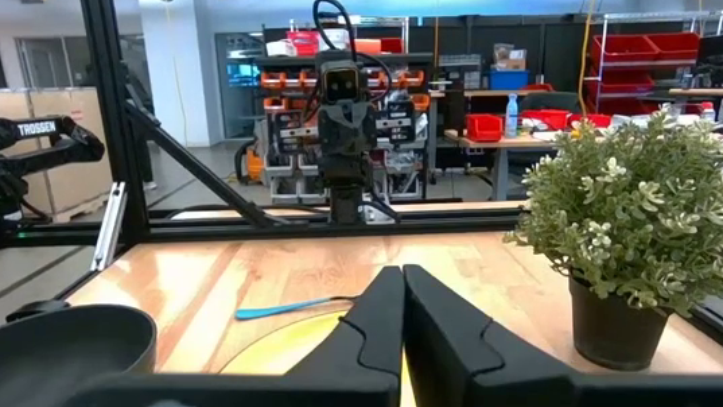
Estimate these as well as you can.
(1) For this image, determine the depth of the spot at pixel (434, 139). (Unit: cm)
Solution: Around 237.0 centimeters.
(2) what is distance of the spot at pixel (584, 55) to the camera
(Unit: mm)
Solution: Around 3628 millimeters.
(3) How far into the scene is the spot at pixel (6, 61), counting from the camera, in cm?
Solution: Around 403.7 centimeters.
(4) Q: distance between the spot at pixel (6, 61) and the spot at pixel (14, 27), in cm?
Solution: Around 32.1 centimeters.
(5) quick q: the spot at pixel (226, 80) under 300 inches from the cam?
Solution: Yes.
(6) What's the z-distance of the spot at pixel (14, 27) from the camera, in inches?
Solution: Around 156.6 inches.
